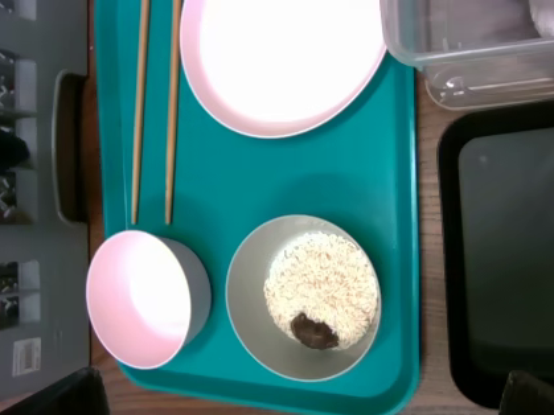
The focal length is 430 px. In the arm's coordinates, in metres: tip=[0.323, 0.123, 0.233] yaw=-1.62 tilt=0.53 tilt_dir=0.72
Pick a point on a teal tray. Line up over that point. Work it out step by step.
Teal tray: pixel (333, 173)
Spot straight below the gripper: (426, 268)
Gap right in the image ~ -0.073 m
Gap up in the image ~ 0.072 m
Image right, in the arm's axes = (cos(yaw), sin(yaw)) = (cos(-1.62), sin(-1.62)) = (-0.049, -0.999)
Image up, in the arm's axes = (-sin(yaw), cos(yaw)) = (0.999, -0.049)
Move = gap right * image right + gap up * image up = -0.073 * (-0.049, -0.999) + 0.072 * (0.999, -0.049) = (0.076, 0.069) m
Goal = tip + move = (0.323, 0.123) + (0.076, 0.069) = (0.399, 0.192) m
Length of the move = sqrt(0.076**2 + 0.069**2) = 0.103 m
Lined up before moving (within 0.02 m)? 0.103 >= 0.02, so no
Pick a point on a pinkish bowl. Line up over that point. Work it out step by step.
Pinkish bowl: pixel (148, 290)
Spot straight below the gripper: (426, 268)
Gap right in the image ~ -0.254 m
Gap up in the image ~ -0.035 m
Image right, in the arm's axes = (cos(yaw), sin(yaw)) = (cos(-1.62), sin(-1.62)) = (-0.049, -0.999)
Image up, in the arm's axes = (-sin(yaw), cos(yaw)) = (0.999, -0.049)
Move = gap right * image right + gap up * image up = -0.254 * (-0.049, -0.999) + (-0.035) * (0.999, -0.049) = (-0.023, 0.255) m
Goal = tip + move = (0.323, 0.123) + (-0.023, 0.255) = (0.300, 0.378) m
Length of the move = sqrt((-0.023)**2 + 0.255**2) = 0.256 m
Lined up before moving (within 0.02 m)? 0.256 >= 0.02, so no
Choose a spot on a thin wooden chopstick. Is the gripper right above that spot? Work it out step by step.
Thin wooden chopstick: pixel (139, 127)
Spot straight below the gripper: (426, 268)
Gap right in the image ~ -0.270 m
Gap up in the image ~ 0.121 m
Image right, in the arm's axes = (cos(yaw), sin(yaw)) = (cos(-1.62), sin(-1.62)) = (-0.049, -0.999)
Image up, in the arm's axes = (-sin(yaw), cos(yaw)) = (0.999, -0.049)
Move = gap right * image right + gap up * image up = -0.270 * (-0.049, -0.999) + 0.121 * (0.999, -0.049) = (0.134, 0.264) m
Goal = tip + move = (0.323, 0.123) + (0.134, 0.264) = (0.457, 0.387) m
Length of the move = sqrt(0.134**2 + 0.264**2) = 0.296 m
Lined up (within 0.02 m)? 0.296 >= 0.02, so no
